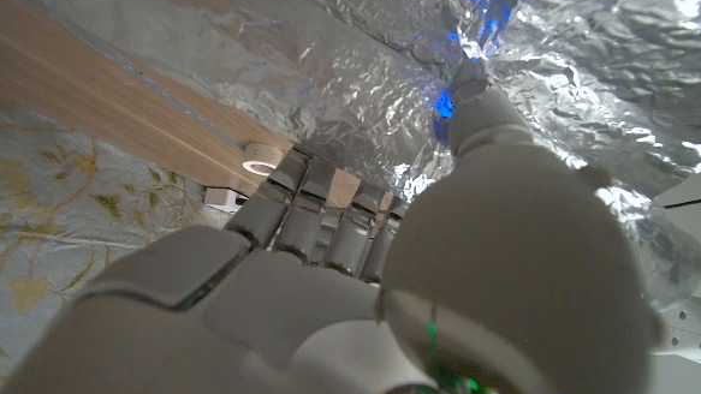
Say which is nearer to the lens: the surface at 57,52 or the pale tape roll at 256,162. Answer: the surface at 57,52
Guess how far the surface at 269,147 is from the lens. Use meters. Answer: 0.428 m
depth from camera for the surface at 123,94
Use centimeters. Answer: 32.8 cm
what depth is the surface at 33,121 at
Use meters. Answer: 0.393 m
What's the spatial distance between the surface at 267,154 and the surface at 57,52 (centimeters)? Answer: 23.4 cm
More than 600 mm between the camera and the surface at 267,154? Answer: no
